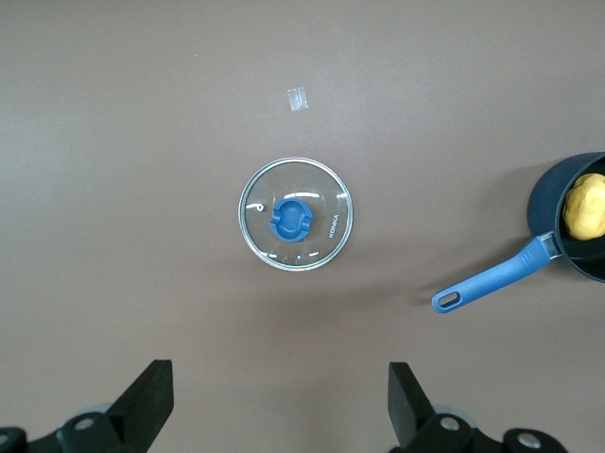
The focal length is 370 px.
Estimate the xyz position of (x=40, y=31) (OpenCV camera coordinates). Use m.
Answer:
(-0.389, -0.292, 0.534)

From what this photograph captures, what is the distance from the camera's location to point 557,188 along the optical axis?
455mm

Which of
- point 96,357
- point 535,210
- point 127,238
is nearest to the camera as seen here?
point 535,210

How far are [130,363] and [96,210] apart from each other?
0.262m

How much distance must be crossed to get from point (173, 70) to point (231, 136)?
0.125 meters

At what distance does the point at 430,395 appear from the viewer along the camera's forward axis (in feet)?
1.899

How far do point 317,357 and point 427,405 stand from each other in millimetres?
491

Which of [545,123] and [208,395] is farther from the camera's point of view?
[208,395]

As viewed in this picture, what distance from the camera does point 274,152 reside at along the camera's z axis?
0.537m

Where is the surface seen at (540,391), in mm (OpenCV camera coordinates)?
(364, 249, 563)

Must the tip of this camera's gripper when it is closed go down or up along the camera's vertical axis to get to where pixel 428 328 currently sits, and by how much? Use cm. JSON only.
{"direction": "down", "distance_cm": 8.9}

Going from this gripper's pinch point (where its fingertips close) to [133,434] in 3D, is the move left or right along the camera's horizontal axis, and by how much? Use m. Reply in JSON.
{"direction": "left", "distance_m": 0.045}

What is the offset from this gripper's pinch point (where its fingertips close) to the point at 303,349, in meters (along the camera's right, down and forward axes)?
(0.008, 0.128, 0.420)

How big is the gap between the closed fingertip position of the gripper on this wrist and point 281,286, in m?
0.407

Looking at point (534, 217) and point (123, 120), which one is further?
point (123, 120)

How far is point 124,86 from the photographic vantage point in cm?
53.7

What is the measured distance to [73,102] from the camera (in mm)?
547

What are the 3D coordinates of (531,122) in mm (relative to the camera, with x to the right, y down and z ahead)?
(312, -150, 501)

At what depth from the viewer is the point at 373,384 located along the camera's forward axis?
0.584 metres

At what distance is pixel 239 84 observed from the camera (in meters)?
0.524

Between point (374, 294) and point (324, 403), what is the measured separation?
0.666 ft

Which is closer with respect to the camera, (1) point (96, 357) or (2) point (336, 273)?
(2) point (336, 273)

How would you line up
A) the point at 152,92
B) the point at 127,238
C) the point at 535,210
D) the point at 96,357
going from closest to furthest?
1. the point at 535,210
2. the point at 152,92
3. the point at 127,238
4. the point at 96,357

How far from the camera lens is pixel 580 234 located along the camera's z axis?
1.529ft

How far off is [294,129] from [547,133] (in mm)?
352

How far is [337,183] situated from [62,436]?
1.539 ft

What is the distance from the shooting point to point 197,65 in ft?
1.719
